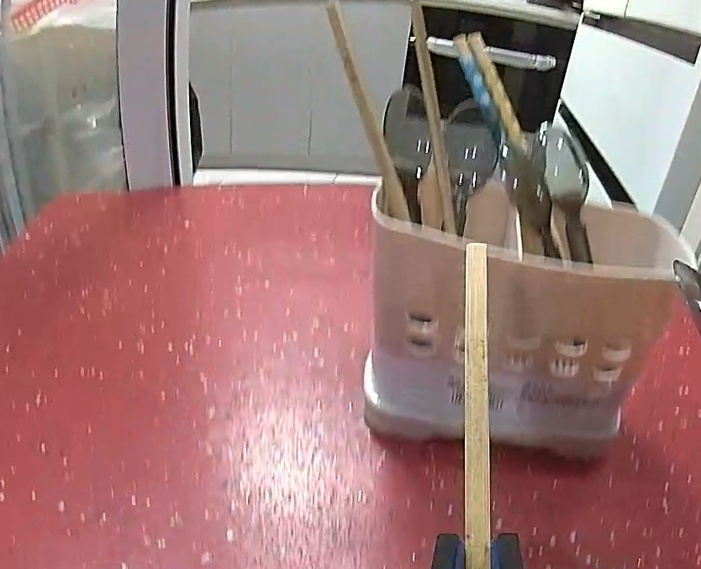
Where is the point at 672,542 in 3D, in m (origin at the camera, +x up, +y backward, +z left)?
(-0.115, -0.182, -0.146)

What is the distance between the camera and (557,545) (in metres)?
0.188

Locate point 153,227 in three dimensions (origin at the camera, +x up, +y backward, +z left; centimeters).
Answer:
(6.0, -45.2, 18.1)

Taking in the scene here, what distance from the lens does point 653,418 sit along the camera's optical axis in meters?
0.253

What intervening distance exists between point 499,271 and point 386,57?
1.834 m

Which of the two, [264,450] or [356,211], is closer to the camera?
[264,450]

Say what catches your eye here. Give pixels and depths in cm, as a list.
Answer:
- wooden chopstick [475,379]: 12.4 cm
- red table [136,429]: 24.9 cm

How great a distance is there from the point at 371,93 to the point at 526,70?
1.872ft

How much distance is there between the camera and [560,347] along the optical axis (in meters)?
0.219

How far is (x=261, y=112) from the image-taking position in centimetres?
202.3

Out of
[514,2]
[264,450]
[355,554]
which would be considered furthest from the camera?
[514,2]

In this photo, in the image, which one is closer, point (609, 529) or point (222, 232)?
point (609, 529)

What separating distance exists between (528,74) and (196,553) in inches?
76.07

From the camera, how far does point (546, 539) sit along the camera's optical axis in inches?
7.54

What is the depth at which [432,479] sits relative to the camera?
8.74 inches

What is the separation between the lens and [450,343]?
0.229 metres

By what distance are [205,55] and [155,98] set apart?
1596mm

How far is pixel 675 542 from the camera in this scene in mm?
182
